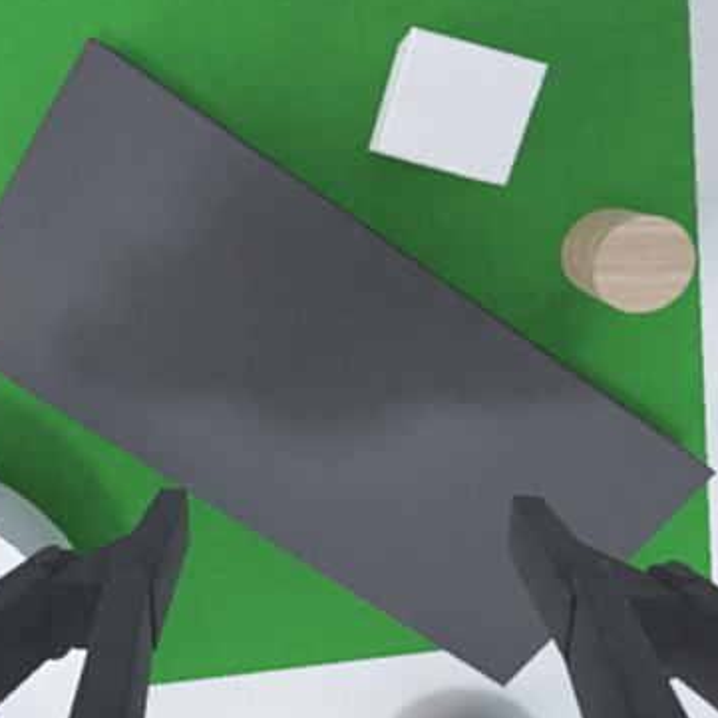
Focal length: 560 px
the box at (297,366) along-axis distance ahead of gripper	59mm
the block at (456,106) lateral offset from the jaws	Right 31mm
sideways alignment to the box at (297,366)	Left 13mm
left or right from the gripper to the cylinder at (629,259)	Right
